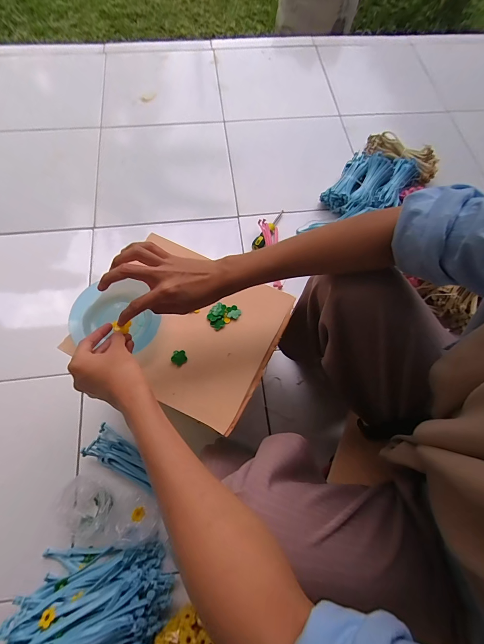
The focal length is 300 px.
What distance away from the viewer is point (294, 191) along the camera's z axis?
4.102ft

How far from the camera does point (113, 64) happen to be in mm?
1084

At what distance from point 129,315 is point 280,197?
1107 millimetres

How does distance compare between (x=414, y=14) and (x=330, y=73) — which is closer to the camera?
(x=330, y=73)

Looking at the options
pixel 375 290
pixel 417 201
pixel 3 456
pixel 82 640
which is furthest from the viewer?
pixel 3 456

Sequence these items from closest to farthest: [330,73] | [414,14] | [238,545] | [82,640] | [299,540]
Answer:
[238,545] < [299,540] < [82,640] < [330,73] < [414,14]

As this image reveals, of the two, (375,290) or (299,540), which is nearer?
(299,540)

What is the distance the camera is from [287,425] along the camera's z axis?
2.103 ft

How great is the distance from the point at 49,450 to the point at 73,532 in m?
0.17

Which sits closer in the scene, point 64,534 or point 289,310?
point 289,310

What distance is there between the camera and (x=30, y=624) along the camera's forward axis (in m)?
0.44

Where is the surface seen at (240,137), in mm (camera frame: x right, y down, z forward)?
(-5, -630, 1017)

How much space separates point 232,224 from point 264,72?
28.23 inches

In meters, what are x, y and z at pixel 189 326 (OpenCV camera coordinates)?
(-0.082, 0.007, 0.462)

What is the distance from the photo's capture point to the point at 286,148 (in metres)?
1.05

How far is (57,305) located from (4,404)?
282 mm

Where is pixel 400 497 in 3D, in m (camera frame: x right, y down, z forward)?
(0.196, 0.217, 0.368)

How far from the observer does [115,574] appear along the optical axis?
50.4cm

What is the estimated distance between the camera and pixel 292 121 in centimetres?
95.2

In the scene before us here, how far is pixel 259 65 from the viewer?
108.8 cm

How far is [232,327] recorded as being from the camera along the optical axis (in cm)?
46.3

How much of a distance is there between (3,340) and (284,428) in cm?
72.7

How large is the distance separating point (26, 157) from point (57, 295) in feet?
1.53
